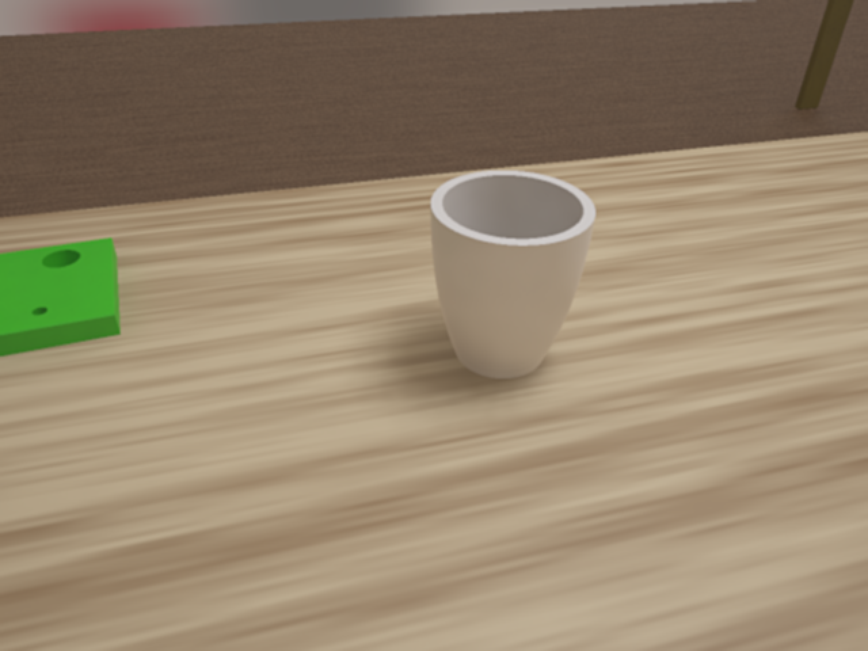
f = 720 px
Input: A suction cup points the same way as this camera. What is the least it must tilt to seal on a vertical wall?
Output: about 36°
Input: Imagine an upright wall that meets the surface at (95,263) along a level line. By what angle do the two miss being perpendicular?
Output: about 0°
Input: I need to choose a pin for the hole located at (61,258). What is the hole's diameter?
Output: about 1.5 cm
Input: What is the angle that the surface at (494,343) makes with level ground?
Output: about 77°
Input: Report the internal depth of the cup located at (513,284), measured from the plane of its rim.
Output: about 5.6 cm
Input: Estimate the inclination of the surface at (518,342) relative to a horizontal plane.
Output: about 77°
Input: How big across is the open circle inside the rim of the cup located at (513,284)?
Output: about 4.6 cm
